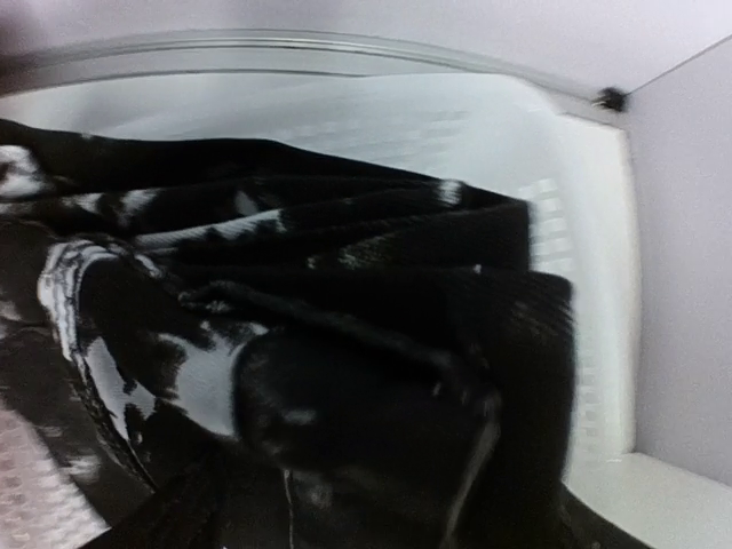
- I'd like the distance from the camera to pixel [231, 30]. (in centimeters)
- ~26.0 cm
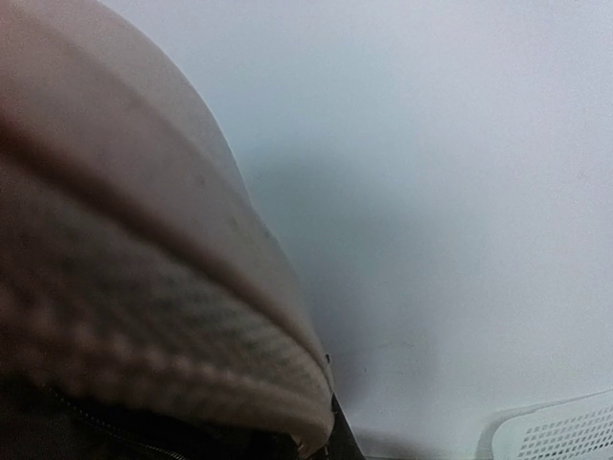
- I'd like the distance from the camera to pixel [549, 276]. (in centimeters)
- ~19.2 cm
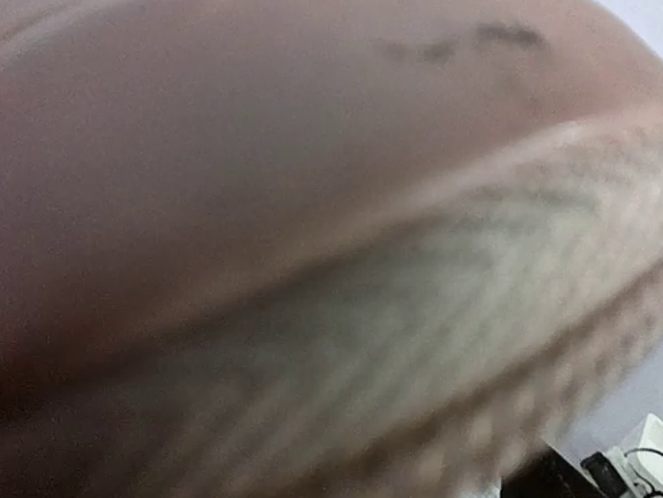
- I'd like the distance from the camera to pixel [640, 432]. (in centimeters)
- ~63.9 cm
